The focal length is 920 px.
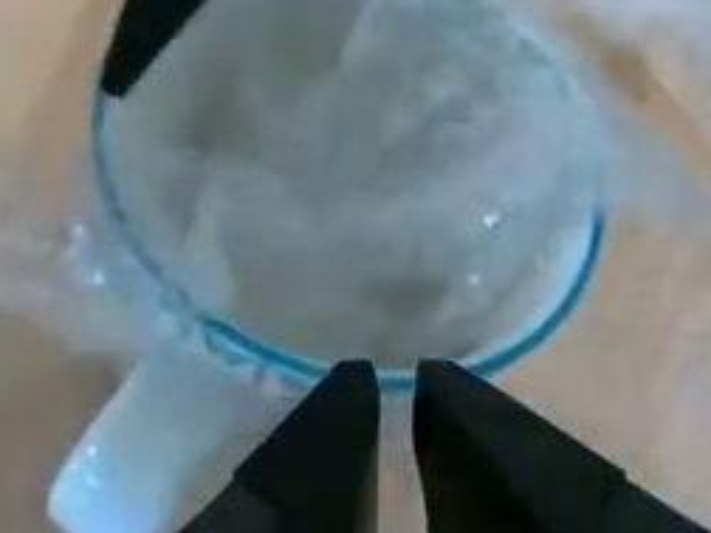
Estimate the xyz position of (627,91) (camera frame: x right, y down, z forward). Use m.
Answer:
(0.098, -0.064, 0.333)

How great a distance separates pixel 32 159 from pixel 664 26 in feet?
0.782

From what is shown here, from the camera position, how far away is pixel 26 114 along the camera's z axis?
10.29 inches

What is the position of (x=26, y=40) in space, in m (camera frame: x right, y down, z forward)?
(-0.101, -0.069, 0.273)

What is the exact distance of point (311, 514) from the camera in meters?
0.068

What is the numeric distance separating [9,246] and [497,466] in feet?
0.642

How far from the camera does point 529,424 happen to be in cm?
8.6

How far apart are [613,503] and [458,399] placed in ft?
0.080

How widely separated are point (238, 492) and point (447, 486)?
26mm

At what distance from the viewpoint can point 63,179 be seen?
25.5 cm

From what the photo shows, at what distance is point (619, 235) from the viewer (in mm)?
303

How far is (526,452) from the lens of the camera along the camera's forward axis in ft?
0.266

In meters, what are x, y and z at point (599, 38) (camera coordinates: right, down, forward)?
(0.090, -0.085, 0.341)

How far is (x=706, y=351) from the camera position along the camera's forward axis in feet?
0.953

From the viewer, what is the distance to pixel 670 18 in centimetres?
35.3

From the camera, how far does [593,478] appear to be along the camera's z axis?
2.98 inches
